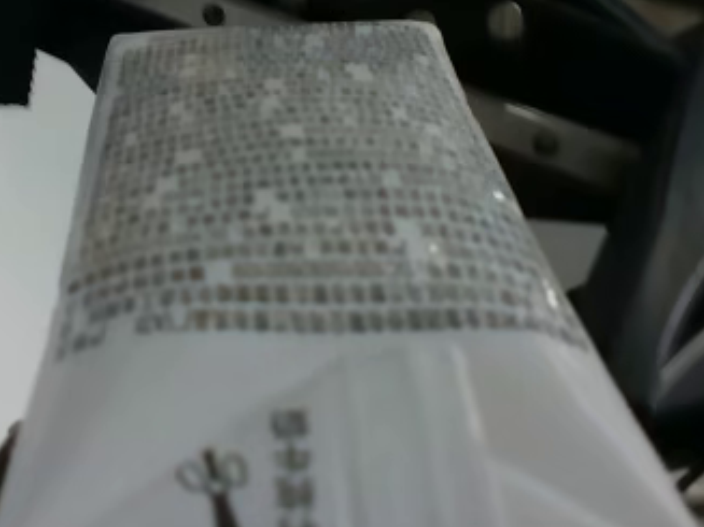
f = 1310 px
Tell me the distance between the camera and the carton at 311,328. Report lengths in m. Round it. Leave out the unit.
0.09
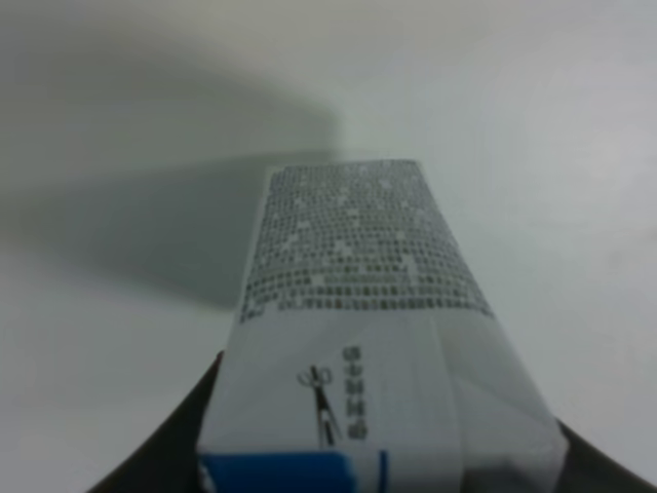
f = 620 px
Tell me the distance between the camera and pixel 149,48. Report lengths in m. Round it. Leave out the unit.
0.16
